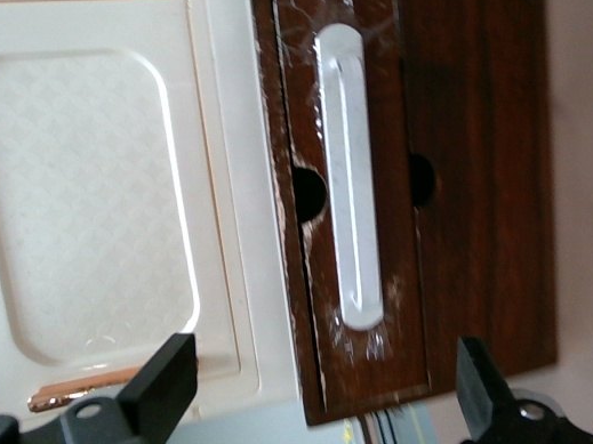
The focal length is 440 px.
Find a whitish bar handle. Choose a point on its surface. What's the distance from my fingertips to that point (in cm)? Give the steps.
Where the fingertips would meet: pixel (323, 318), depth ≈ 16.3 cm
Whitish bar handle: pixel (350, 176), depth ≈ 30.0 cm
Ahead = object depth − fingertip depth = 30.0 − 16.3 = 13.7 cm
Right of the fingertips ≈ 0.8 cm
Down from the fingertips ≈ -5.2 cm
Straight-line distance = √(ahead² + right² + down²) = √(13.7² + 0.8² + (-5.2)²) = 14.7 cm
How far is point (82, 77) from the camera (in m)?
0.28
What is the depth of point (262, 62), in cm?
28.6
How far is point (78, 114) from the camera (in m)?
0.28
